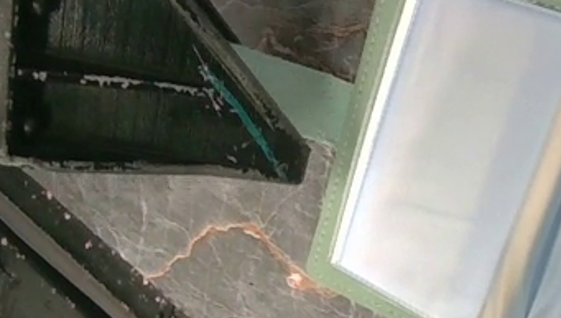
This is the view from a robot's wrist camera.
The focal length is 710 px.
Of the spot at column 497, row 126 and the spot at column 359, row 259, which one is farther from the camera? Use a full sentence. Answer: Of the spot at column 359, row 259 and the spot at column 497, row 126, the camera is farther from the spot at column 359, row 259.
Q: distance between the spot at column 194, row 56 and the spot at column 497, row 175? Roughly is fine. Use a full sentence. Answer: The distance separating the spot at column 194, row 56 and the spot at column 497, row 175 is roughly 9 cm.
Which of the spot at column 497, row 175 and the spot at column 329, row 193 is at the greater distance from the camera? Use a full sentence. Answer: Comparing how far the spot at column 497, row 175 and the spot at column 329, row 193 are from the camera, the farther is the spot at column 329, row 193.
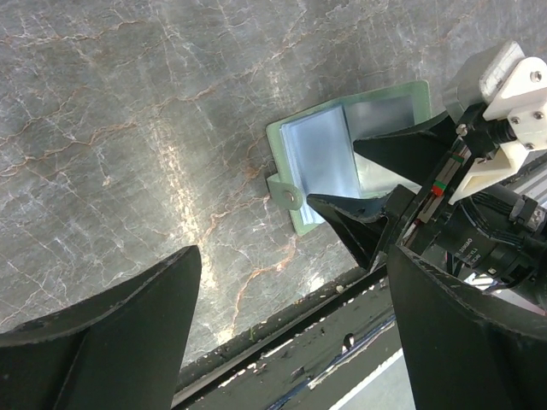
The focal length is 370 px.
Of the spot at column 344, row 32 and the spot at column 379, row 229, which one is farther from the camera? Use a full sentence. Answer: Of the spot at column 379, row 229 and the spot at column 344, row 32, the camera is farther from the spot at column 344, row 32.
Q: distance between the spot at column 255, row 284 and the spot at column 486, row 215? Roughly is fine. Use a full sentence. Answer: The distance separating the spot at column 255, row 284 and the spot at column 486, row 215 is roughly 19 cm.
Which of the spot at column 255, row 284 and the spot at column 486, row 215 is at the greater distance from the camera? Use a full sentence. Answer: Comparing how far the spot at column 255, row 284 and the spot at column 486, row 215 are from the camera, the farther is the spot at column 255, row 284.
